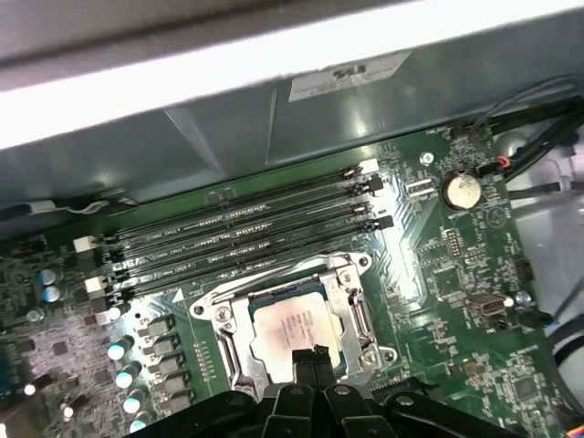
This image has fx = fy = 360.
Comparing the spot at x=277, y=419 and the spot at x=105, y=394, the more distant object is the spot at x=105, y=394.
Comparing the spot at x=370, y=89 and the spot at x=60, y=279, the more distant object is the spot at x=60, y=279.
Comparing the spot at x=526, y=264 and the spot at x=258, y=163, the more distant object is the spot at x=526, y=264.
In this image, the depth of the spot at x=504, y=203 is roughly 21.3 centimeters.
The straight-line distance between the spot at x=60, y=279 and the spot at x=504, y=203 is 25.2 centimeters.
